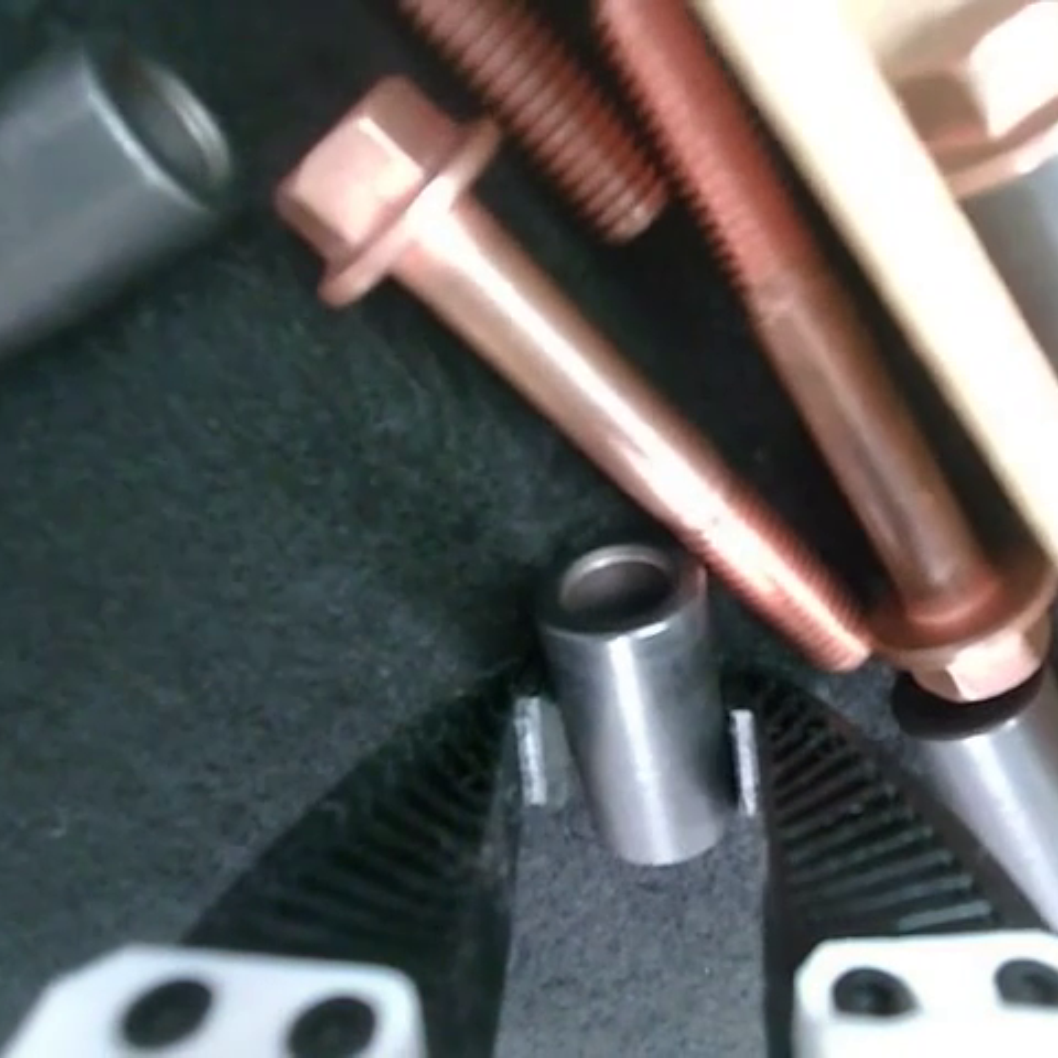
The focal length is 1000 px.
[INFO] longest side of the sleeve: 39 mm
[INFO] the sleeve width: 19 mm
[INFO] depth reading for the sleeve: 108 mm
